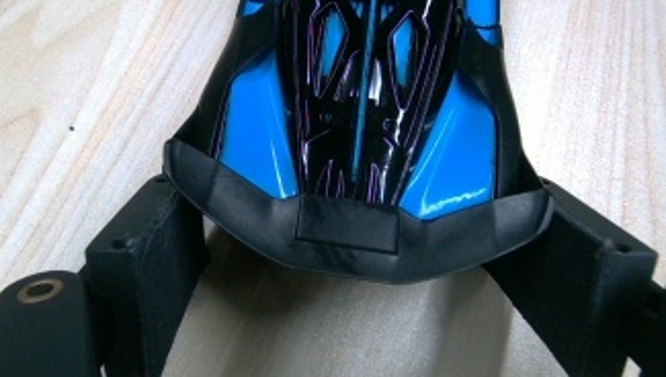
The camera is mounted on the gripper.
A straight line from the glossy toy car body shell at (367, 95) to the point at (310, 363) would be 6 centimeters long.
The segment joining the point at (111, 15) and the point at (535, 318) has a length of 14 centimeters.
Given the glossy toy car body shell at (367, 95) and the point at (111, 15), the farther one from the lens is the point at (111, 15).
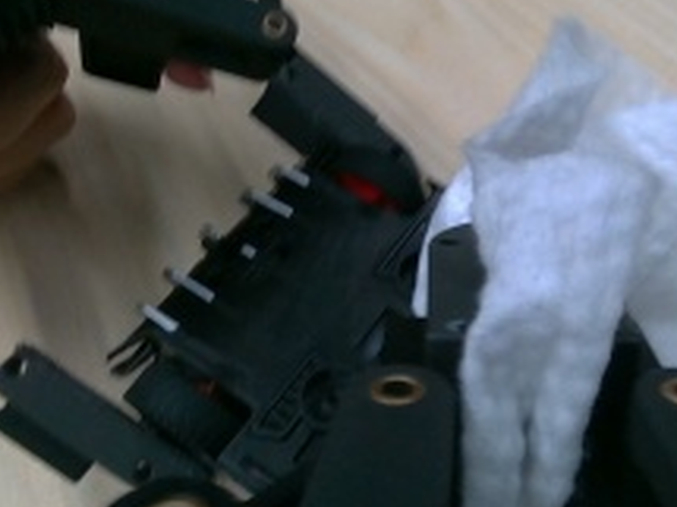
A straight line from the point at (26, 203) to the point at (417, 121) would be 12 centimeters long.
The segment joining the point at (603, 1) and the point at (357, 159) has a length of 11 centimeters.
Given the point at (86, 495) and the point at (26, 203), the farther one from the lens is the point at (26, 203).
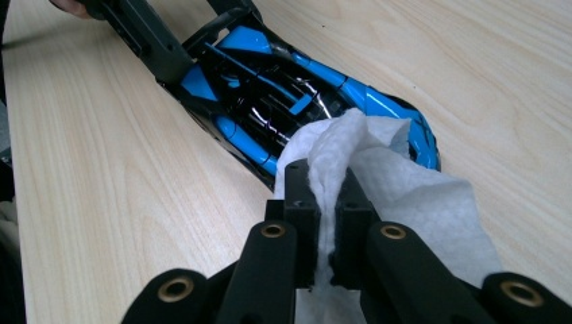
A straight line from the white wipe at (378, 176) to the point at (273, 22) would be 16 centimeters long.
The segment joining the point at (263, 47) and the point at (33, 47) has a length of 24 centimeters.
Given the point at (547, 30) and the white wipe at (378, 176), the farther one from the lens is the point at (547, 30).
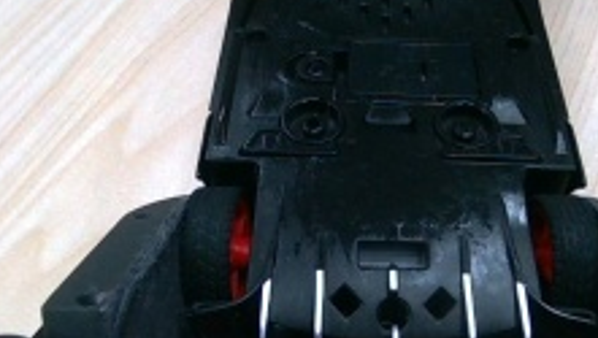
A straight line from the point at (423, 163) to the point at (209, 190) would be 3 centimeters long.
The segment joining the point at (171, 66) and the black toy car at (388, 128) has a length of 10 centimeters.
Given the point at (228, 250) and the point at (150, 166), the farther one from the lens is the point at (150, 166).
